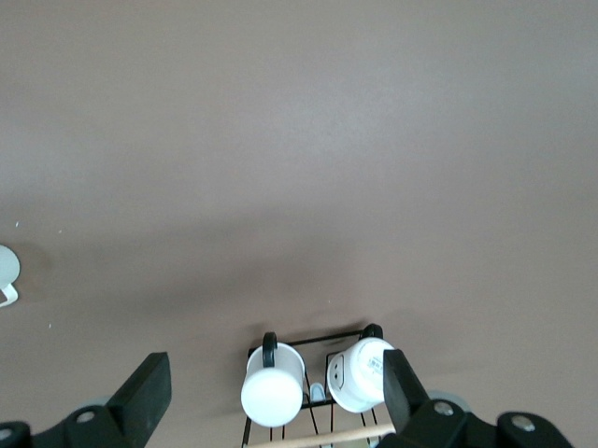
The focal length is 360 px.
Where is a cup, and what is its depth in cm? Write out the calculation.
Position in the image: (9, 261)
Edge pixels: (10, 249), (10, 303)
Size in the image = 303 - 249 = 54 px
True size ≈ 9.4 cm
Distance = focal length · true size / size in the image = 360 · 9.4 / 54 = 62.7 cm
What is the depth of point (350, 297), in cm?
64.0
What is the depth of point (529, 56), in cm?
57.0
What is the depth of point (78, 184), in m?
0.59
